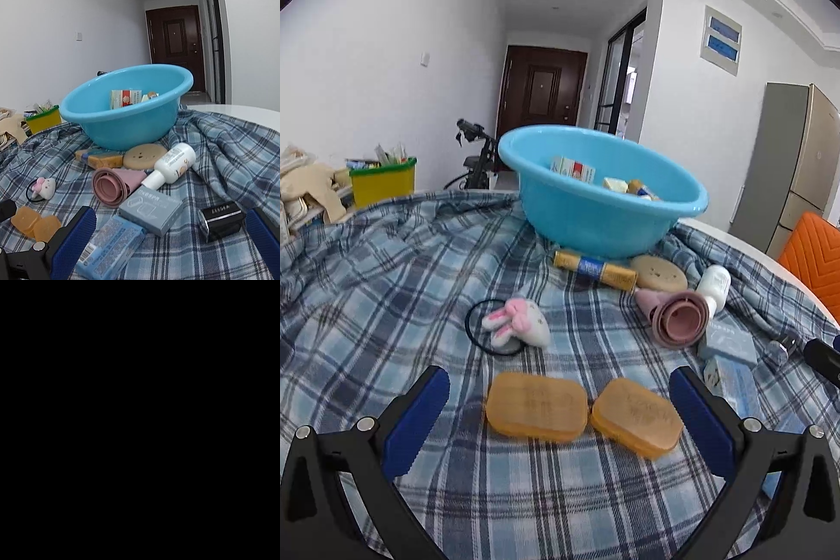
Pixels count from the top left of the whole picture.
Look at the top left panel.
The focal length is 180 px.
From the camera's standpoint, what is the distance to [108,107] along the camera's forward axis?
0.513 m

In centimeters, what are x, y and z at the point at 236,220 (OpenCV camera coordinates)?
(9.4, 8.0, 14.4)

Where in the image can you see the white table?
(272, 119)

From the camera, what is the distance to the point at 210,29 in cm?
256.6

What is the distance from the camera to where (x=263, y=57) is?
119.0cm

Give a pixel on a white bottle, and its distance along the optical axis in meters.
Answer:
[173, 165], 0.237 meters

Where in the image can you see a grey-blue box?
(151, 212)

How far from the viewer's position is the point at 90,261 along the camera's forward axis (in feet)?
0.451

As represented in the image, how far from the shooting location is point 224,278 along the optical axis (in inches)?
4.34

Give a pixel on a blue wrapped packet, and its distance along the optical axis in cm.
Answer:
(110, 250), 14.8 cm

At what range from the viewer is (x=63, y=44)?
3.763ft

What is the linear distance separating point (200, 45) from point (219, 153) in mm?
4117

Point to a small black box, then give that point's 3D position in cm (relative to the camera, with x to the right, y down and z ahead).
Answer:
[221,217], at (7.8, 7.6, 14.8)

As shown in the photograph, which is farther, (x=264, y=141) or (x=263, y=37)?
(x=263, y=37)

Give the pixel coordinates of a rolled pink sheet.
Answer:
(115, 187)

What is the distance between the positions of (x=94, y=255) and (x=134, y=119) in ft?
0.719

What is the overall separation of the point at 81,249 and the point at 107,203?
0.510 feet

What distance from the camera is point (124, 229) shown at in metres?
0.169

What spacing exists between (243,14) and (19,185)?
5.948 feet

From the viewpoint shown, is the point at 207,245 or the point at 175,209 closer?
the point at 207,245

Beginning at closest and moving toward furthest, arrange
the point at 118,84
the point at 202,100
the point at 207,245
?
1. the point at 207,245
2. the point at 118,84
3. the point at 202,100

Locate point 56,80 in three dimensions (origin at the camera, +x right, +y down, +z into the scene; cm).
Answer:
(-60.4, -42.2, 112.2)

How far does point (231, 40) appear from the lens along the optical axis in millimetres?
1223
